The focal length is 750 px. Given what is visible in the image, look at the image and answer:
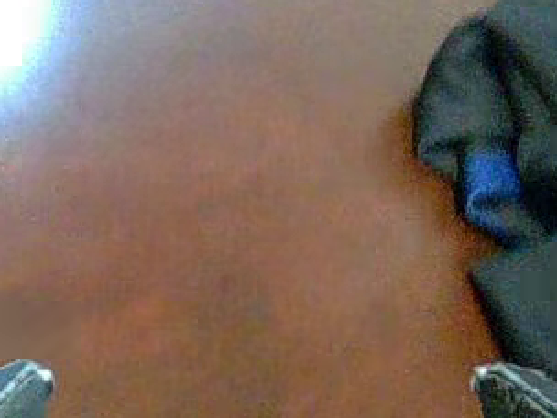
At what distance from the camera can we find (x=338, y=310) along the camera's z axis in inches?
7.51

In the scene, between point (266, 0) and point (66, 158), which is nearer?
point (66, 158)

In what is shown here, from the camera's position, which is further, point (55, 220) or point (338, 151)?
point (338, 151)

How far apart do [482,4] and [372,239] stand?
6.63 inches

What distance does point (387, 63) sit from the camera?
272 mm

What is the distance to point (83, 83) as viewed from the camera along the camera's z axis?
196 millimetres

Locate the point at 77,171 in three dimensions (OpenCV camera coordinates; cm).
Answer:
(-4.8, -0.9, 17.7)

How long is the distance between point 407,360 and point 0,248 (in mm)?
105

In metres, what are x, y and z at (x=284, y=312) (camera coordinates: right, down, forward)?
(0.002, 0.025, 0.182)

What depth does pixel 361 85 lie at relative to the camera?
255 mm

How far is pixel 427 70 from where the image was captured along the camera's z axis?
0.28 metres

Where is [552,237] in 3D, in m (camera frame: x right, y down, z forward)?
(0.080, 0.009, 0.226)

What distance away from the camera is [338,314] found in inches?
7.48

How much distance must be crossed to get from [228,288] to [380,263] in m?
0.05

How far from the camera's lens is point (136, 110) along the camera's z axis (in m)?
0.20

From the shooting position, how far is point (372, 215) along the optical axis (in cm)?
21.8

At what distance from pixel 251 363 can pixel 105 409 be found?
0.125 feet

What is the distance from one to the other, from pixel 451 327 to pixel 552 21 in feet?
0.43

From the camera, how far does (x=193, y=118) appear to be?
20.7 cm

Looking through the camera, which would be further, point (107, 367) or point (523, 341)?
point (523, 341)

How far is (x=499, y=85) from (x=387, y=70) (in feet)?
0.12
